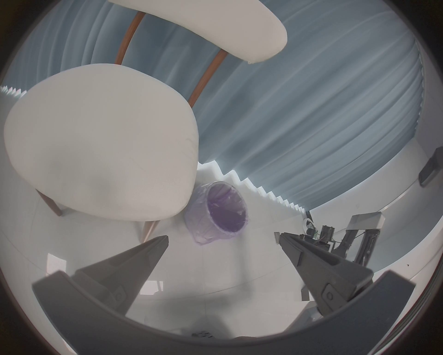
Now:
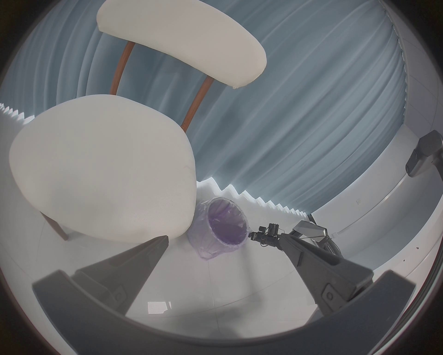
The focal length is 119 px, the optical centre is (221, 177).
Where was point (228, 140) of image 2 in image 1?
[235, 122]
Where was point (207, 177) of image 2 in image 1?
[210, 160]
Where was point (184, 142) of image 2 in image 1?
[189, 115]
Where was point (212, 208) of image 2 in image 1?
[212, 192]
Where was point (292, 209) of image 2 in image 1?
[291, 204]
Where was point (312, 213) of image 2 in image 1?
[310, 210]
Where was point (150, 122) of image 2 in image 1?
[154, 91]
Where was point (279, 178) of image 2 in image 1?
[284, 170]
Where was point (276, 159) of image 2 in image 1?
[283, 150]
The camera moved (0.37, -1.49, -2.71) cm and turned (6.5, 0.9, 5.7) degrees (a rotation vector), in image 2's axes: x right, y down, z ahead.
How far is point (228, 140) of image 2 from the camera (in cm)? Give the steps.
In image 1: (235, 122)
Lens distortion: small
With the camera's turn undone = (235, 122) rotated by (-6.5, -0.9, -5.7) degrees = (228, 137)
Parallax in y = 137 - 140 = -3 px, too small to triangulate
Estimated depth ≈ 62.3 cm
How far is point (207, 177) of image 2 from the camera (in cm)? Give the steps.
In image 1: (210, 160)
Lens distortion: small
With the camera's turn undone = (210, 160) rotated by (-6.5, -0.9, -5.7) degrees = (207, 175)
Parallax in y = 175 - 177 = -2 px, too small to triangulate
Estimated depth ≈ 88.3 cm
